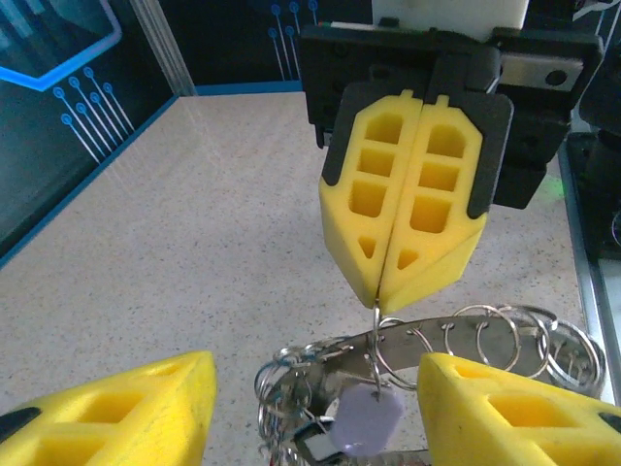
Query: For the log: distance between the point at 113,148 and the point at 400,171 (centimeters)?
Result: 75.9
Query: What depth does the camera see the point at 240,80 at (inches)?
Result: 32.6
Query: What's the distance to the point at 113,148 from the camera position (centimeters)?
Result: 73.3
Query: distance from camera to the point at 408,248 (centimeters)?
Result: 10.7
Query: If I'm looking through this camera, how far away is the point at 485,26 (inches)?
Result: 5.2
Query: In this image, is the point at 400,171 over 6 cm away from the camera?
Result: Yes
